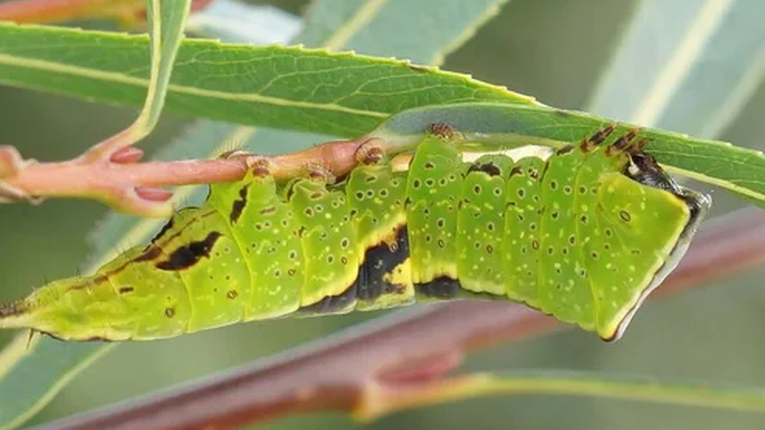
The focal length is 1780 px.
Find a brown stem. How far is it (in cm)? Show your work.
Location: (152, 177)
Endpoints: (10, 186), (372, 139)
Size in pixels = √((372 − 10)² + (186 − 139)²) = 365 px
Physical size ≈ 1.7 cm
Distance from the camera = focal length × physical size / size in pixels = 1780 × 1.7 / 365 = 8.3 cm
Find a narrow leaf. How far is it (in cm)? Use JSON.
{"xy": [194, 75], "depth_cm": 8.6}
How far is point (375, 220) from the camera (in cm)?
9.3
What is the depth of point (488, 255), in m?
0.09
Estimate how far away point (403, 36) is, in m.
0.10
